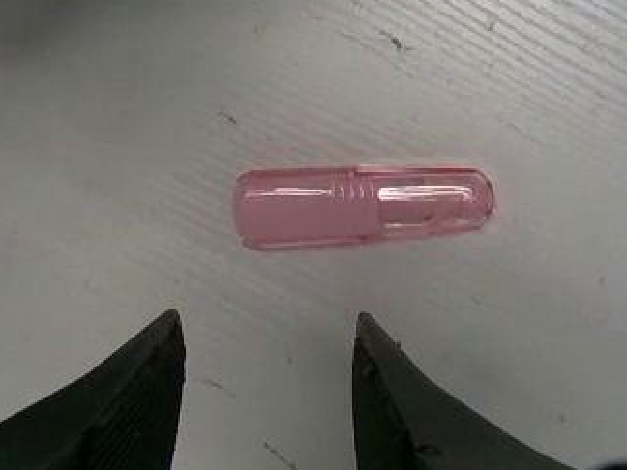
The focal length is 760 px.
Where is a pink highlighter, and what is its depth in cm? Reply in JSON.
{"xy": [287, 209], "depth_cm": 25.5}
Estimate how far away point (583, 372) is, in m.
0.256
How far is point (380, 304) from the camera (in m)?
0.265
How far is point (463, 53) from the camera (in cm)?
24.5
